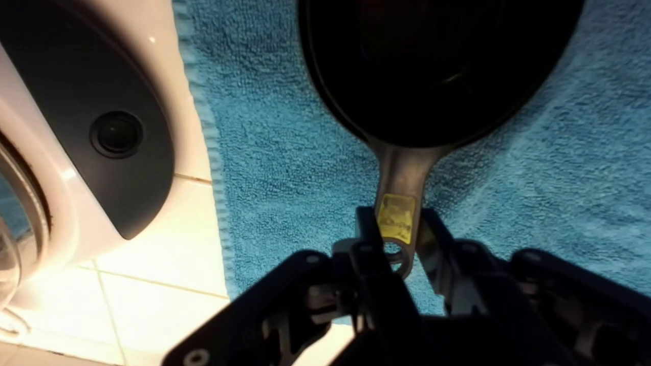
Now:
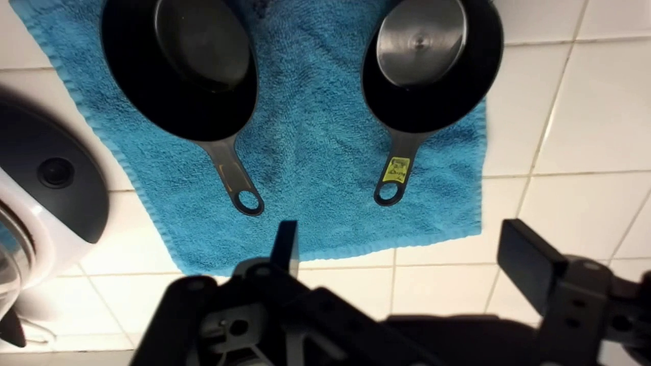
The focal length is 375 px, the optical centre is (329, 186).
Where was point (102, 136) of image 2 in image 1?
[198, 98]
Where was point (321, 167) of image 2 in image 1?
[491, 216]
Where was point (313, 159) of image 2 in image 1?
[487, 204]
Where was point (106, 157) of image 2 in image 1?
[191, 129]
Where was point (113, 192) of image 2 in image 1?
[180, 177]
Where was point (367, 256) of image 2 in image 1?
hidden
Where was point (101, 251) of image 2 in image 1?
[131, 250]
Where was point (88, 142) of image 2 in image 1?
[172, 104]
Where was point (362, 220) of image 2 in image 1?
hidden
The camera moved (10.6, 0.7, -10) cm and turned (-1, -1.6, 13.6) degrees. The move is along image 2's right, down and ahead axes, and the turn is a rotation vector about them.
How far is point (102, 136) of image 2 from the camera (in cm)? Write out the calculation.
Match in image 1: (198, 98)
Lens distortion: small
Without the rotation = (198, 98) rotated by (1, 1.6, -13.6) degrees = (192, 124)
Disparity in x = 192 - 102 = 90 px
Pixels from centre = 192 - 329 = -137 px
Depth = (focal length * move right - pixels from centre * move ahead) / disparity = (375 * 10.6 - (-137) * (-10)) / 90 = (3975 - 1370) / 90 = 2605 / 90 = 28.9 cm
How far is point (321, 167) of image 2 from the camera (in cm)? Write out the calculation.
Match in image 1: (491, 216)
Lens distortion: small
Without the rotation = (491, 216) rotated by (1, 1.6, -13.6) degrees = (505, 169)
Disparity in x = 505 - 321 = 184 px
Pixels from centre = 505 - 329 = 176 px
Depth = (focal length * move right - pixels from centre * move ahead) / disparity = (375 * 10.6 - 176 * (-10)) / 184 = (3975 - (-1760)) / 184 = 5735 / 184 = 31.2 cm
